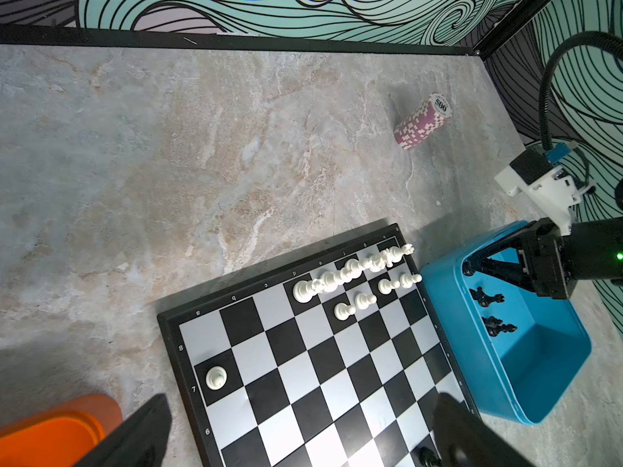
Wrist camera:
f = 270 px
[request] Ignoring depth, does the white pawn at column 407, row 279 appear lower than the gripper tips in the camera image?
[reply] no
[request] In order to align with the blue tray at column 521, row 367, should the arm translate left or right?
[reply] right
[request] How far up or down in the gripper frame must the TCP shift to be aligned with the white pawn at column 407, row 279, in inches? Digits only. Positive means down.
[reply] 3.3
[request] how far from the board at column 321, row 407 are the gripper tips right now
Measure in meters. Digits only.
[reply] 0.179
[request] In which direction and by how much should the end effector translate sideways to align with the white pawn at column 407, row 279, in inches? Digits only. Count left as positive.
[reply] -5.0
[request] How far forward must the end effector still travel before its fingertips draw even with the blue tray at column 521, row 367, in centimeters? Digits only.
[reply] 20.7
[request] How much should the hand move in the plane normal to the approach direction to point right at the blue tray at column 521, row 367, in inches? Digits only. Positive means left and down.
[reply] [-12.3, 8.8]
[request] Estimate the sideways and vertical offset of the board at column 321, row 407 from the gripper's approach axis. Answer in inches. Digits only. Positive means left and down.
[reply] [-0.8, 5.8]
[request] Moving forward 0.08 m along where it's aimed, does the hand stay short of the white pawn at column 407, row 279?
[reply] yes
